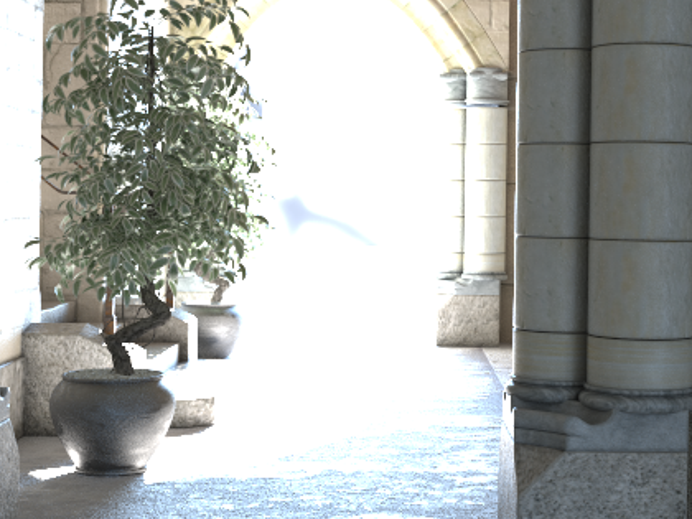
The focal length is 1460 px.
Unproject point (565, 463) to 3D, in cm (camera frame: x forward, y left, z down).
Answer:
(340, -51, 48)

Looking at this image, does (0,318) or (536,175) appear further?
(0,318)

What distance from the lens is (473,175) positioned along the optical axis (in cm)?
919

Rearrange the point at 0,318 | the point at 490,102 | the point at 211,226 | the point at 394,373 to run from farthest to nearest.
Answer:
the point at 490,102 > the point at 394,373 > the point at 0,318 > the point at 211,226

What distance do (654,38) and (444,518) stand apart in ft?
5.21

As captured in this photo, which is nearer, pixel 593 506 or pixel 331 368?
pixel 593 506

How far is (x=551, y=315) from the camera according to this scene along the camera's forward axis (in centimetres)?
356

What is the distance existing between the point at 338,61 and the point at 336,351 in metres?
3.01

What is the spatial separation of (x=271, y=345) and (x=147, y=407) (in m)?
4.42

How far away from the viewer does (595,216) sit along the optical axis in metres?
3.46

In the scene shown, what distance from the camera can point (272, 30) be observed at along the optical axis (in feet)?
36.3

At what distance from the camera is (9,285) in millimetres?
5469

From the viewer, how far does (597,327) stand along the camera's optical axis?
3.45m

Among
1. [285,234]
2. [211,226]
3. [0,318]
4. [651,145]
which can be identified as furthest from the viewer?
[285,234]

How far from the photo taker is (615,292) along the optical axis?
11.2 ft

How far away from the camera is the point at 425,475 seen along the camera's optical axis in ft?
16.0

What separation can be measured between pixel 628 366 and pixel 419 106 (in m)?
7.78

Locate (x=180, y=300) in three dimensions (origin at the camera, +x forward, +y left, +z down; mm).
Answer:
(9245, 1023, 253)

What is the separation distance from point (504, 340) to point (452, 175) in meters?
1.14

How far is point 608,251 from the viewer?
3.42 meters

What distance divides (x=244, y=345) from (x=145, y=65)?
445 centimetres

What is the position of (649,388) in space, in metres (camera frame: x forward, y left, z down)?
(3.39, -0.71, 0.30)

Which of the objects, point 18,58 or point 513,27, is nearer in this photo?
point 18,58
